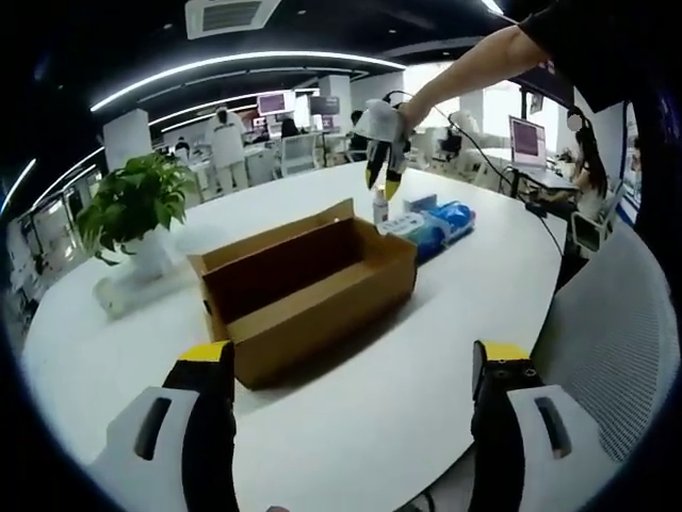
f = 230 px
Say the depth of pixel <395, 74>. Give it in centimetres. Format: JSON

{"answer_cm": 480.2}

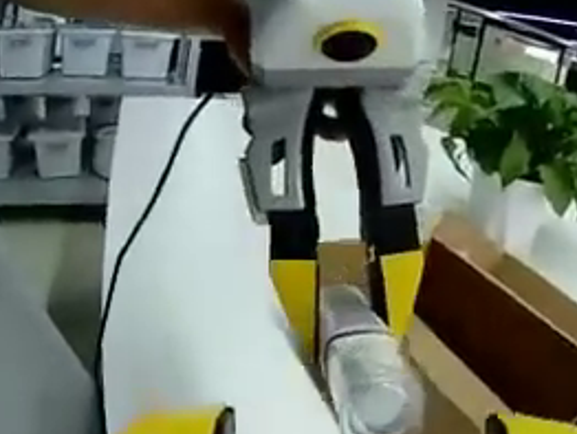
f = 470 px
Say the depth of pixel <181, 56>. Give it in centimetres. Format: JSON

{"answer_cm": 229.0}

